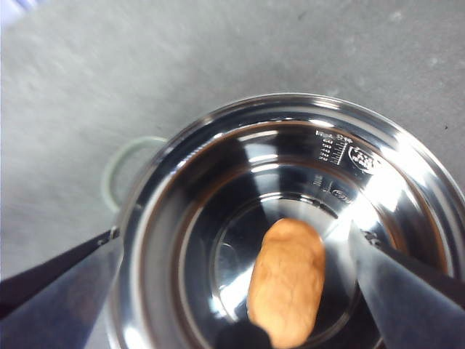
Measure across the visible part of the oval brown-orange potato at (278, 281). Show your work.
Physical span: about 5.0 cm
Edge pixels: (252, 276), (321, 291)
Apparent span = sqrt((321 - 252)^2 + (291 - 276)^2) = 71 px
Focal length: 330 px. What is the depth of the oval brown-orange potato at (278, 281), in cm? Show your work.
Depth = focal length * physical span / apparent span = 330 * 5.0 / 71 = 23.2 cm
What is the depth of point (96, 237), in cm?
11.5
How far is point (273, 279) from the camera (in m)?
0.235
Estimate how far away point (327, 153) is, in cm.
27.1
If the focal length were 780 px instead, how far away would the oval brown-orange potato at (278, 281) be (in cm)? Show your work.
Depth = focal length * physical span / apparent span = 780 * 5.0 / 71 = 54.9 cm
